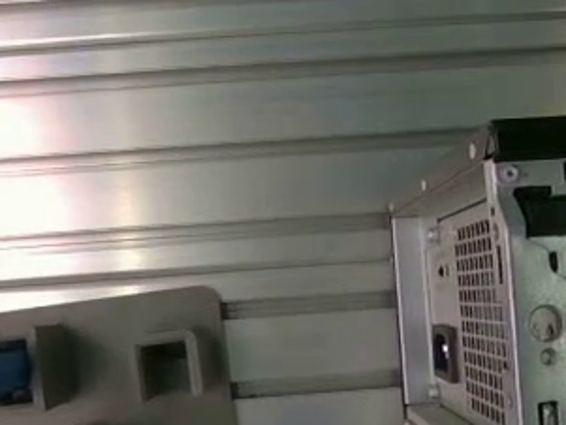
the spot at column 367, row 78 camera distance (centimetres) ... 38
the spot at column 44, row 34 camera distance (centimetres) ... 38
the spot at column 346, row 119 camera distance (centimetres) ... 38
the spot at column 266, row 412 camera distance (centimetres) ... 36
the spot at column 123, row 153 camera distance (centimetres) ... 38
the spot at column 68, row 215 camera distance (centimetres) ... 37
